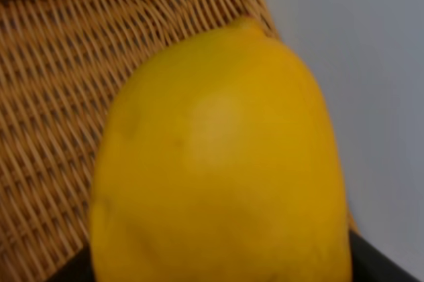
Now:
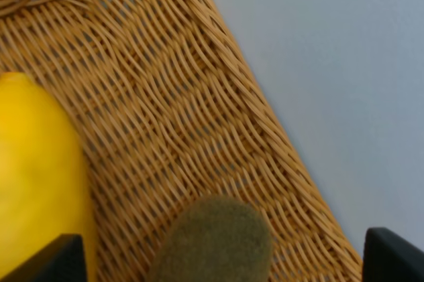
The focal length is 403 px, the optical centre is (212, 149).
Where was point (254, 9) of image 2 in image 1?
[291, 3]
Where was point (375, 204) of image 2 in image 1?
[378, 198]
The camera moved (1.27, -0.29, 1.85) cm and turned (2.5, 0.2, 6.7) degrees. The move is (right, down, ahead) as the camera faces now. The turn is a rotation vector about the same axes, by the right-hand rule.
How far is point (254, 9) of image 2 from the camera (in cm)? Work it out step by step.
In image 1: (291, 3)
Lens distortion: small
With the camera's turn undone = (291, 3) rotated by (-2.5, -0.2, -6.7) degrees = (272, 15)
Parallax in x = 272 - 254 = 18 px
Pixels from centre = 272 - 212 = 60 px
Depth = (focal length × move right - pixels from centre × move ahead) / parallax = (403 × 1.27 - 60 × 1.85) / 18 = (511.81 - 111) / 18 = 400.81 / 18 = 22.3 cm
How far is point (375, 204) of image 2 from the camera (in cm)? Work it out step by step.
In image 1: (378, 198)
Lens distortion: small
With the camera's turn undone = (378, 198) rotated by (-2.5, -0.2, -6.7) degrees = (383, 196)
Parallax in x = 383 - 375 = 8 px, too small to triangulate
Estimated depth ≈ 24.7 cm
